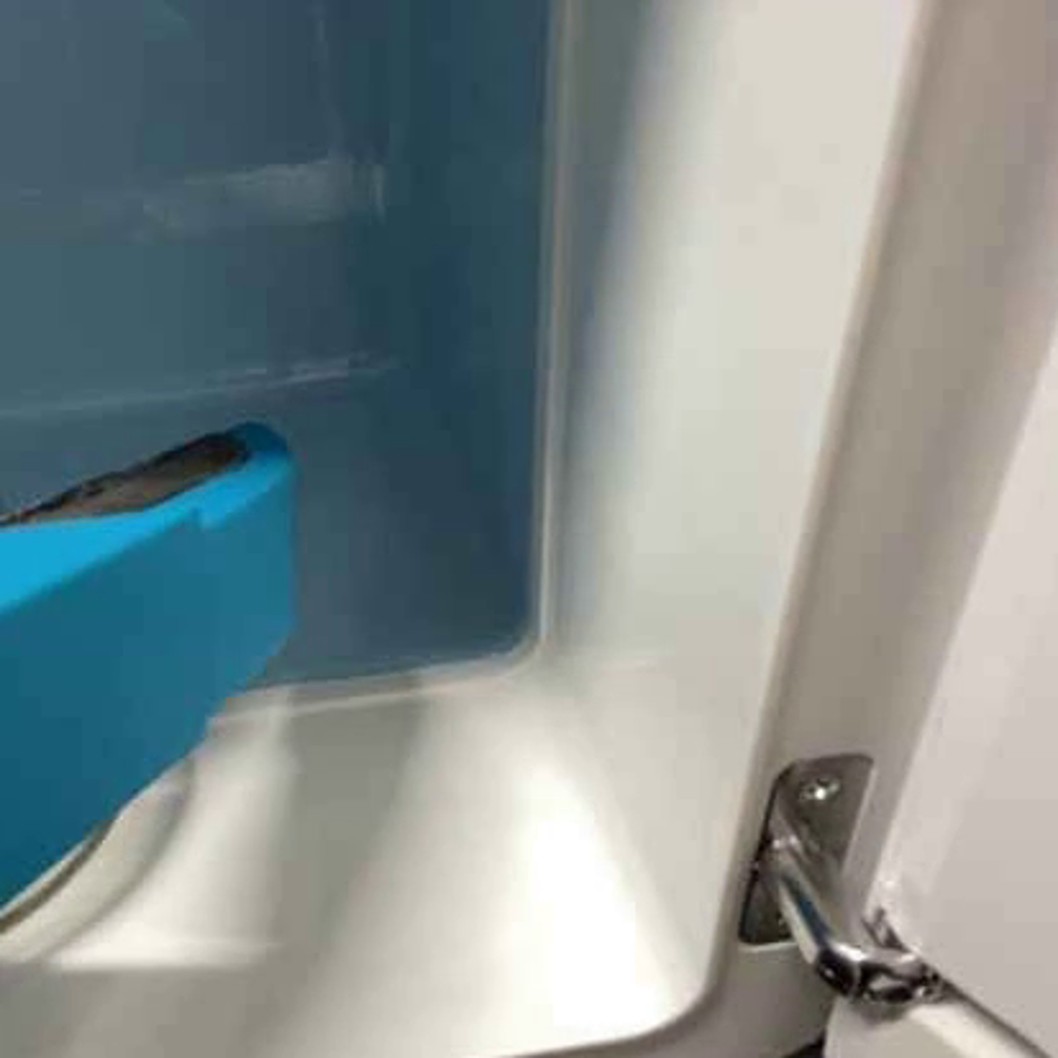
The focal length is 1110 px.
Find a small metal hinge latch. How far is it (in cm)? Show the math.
Location: (795, 897)
Edges: (782, 775), (854, 999)
Apparent size = √((854 - 782)² + (999 - 775)²) = 235 px
Real size ≈ 2.7 cm
Depth = focal length × real size / apparent size = 1110 × 2.7 / 235 = 12.8 cm
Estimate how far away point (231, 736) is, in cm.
21.5
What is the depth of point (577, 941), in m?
0.174
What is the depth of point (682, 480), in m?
0.141
